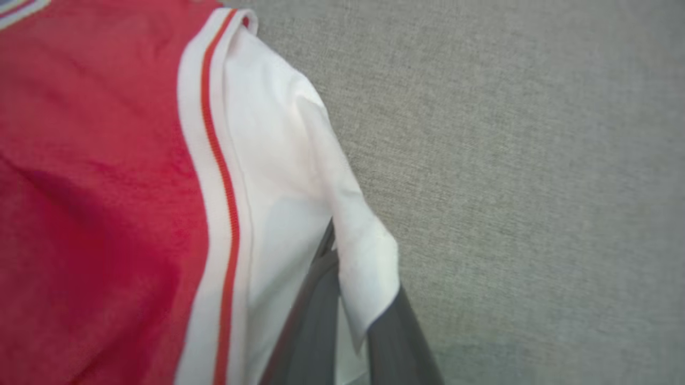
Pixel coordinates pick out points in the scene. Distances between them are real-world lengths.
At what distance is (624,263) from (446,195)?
0.301 feet

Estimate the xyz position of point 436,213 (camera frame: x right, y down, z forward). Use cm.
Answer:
(4.1, 0.9, 11.3)

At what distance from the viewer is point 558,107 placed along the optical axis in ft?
0.413

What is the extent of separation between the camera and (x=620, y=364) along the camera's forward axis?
11.0 cm

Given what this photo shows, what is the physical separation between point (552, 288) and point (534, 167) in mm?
54

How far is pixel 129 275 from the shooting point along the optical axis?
0.331 feet

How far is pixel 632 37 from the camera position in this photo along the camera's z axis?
141 mm

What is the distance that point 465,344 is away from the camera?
10.6cm

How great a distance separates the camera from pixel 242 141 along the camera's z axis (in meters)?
0.108

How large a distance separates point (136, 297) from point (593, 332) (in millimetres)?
193

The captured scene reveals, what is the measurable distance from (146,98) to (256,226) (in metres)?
0.072

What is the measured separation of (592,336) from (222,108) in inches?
7.39

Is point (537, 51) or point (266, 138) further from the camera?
point (537, 51)

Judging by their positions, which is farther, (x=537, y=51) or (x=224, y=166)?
(x=537, y=51)

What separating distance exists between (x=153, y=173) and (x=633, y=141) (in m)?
0.228

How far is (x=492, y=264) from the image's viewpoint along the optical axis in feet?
0.365

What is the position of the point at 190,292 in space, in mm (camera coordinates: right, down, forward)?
(-59, 39, 100)

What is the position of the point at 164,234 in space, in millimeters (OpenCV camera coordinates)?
(-72, 17, 105)

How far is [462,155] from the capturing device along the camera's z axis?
4.63 inches

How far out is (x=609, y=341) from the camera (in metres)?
0.111
